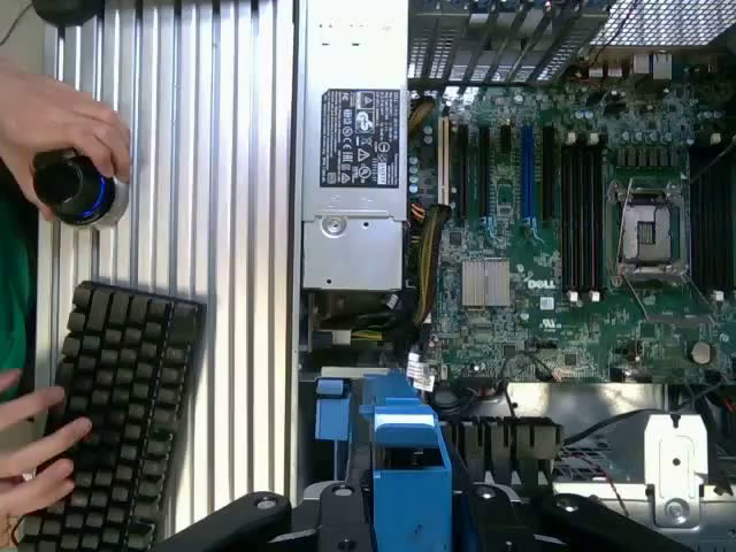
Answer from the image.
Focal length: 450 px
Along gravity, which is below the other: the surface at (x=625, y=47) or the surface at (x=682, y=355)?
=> It's the surface at (x=682, y=355).
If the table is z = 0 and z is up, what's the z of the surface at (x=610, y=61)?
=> It's 3.6 cm up.
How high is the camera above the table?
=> The camera is at 44.9 cm.
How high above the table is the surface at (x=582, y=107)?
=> It's 1.9 cm up.
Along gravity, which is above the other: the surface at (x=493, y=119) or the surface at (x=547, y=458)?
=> The surface at (x=547, y=458) is higher.
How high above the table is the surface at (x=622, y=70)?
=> It's 3.0 cm up.
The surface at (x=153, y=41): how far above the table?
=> It's 0.0 cm up.
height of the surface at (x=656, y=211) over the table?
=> Its height is 1.9 cm.
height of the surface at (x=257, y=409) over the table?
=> Its height is 0.0 cm.
